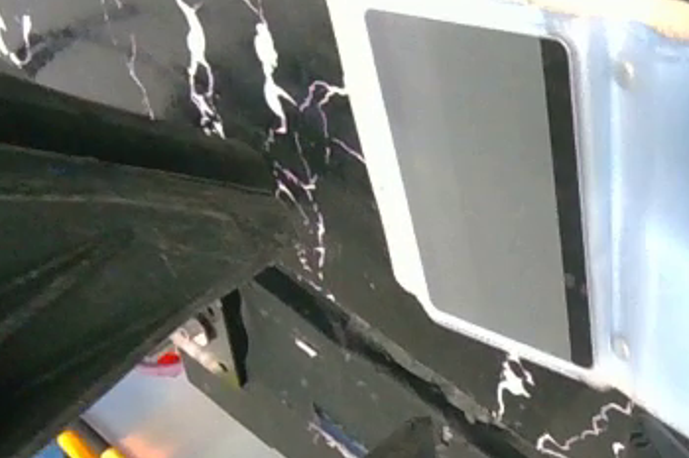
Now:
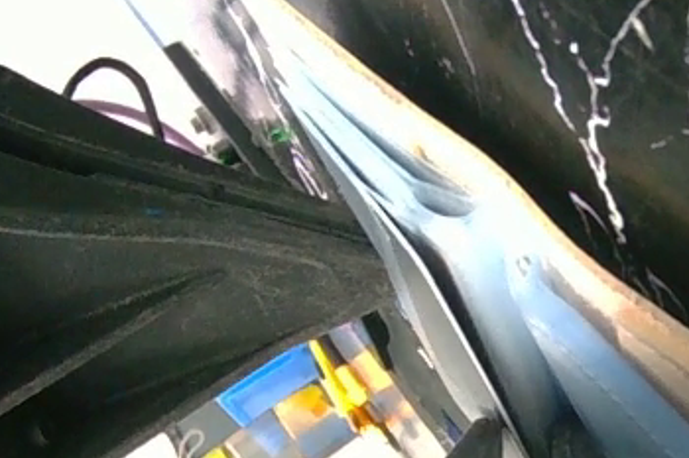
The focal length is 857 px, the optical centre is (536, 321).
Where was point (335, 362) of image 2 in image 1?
[97, 449]
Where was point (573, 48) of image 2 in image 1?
out of view
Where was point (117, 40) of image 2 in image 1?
out of view
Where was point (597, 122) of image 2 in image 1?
out of view
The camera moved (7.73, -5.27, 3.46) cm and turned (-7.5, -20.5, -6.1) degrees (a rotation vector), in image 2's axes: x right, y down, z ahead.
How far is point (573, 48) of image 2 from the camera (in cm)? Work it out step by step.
Match in image 1: out of view, so can't triangulate
Estimated depth ≈ 7.6 cm
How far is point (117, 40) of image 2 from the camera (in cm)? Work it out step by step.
Match in image 1: out of view, so can't triangulate
Estimated depth ≈ 63.8 cm
